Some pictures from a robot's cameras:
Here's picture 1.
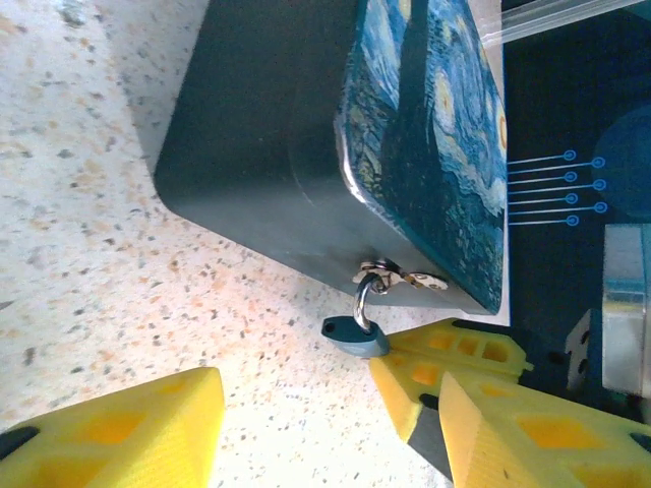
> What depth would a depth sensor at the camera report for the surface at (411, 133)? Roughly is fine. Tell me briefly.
Depth: 0.12 m.
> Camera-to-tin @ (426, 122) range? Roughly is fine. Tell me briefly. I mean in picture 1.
0.13 m, roughly.
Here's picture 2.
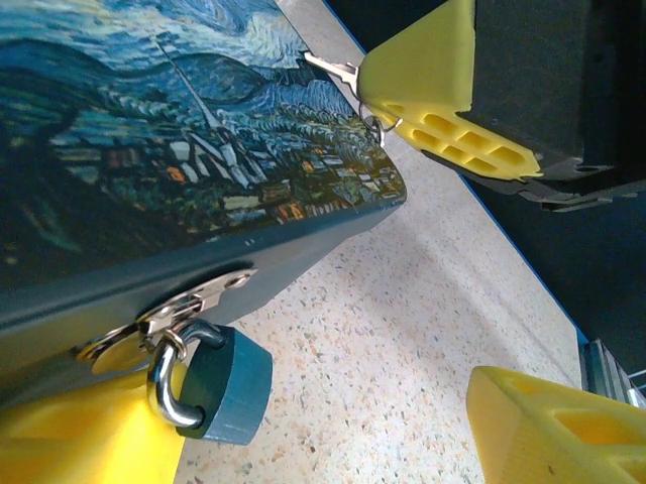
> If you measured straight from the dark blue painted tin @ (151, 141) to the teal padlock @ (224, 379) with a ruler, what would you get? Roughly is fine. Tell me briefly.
Roughly 0.05 m in a straight line.
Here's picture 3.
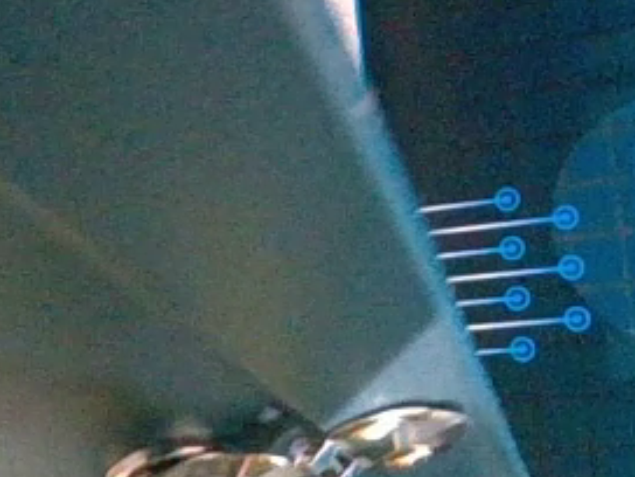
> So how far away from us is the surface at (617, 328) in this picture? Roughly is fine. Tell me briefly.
About 0.65 m from the camera.
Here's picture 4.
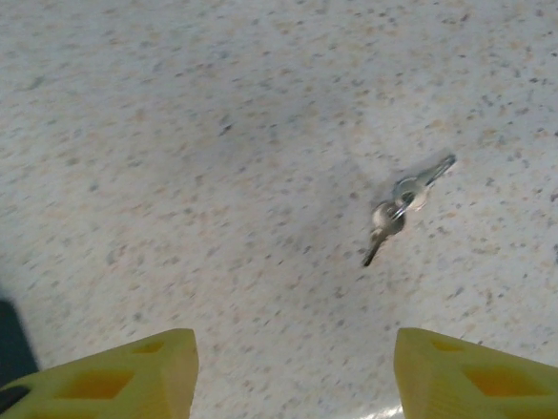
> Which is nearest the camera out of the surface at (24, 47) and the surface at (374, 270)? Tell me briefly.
The surface at (374, 270), it seems.
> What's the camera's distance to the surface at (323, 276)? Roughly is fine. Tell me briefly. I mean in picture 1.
Approximately 0.18 m.
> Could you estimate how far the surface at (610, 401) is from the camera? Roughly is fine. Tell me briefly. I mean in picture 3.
The camera is 0.64 m from the surface at (610, 401).
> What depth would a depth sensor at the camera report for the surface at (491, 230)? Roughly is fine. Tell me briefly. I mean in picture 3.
Estimated at 0.69 m.
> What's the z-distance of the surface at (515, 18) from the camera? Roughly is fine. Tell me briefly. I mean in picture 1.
That's 0.69 m.
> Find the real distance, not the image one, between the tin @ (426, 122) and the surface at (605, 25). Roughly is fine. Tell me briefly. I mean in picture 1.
Looks like 0.74 m.
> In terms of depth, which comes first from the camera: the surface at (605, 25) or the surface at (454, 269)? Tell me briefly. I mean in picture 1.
The surface at (454, 269), I think.
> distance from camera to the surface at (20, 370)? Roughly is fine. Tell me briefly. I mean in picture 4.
Its depth is about 0.20 m.
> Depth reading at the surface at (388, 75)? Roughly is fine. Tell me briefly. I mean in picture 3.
The depth is 0.73 m.
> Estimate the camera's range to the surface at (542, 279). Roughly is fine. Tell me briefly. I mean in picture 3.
Estimated at 0.67 m.
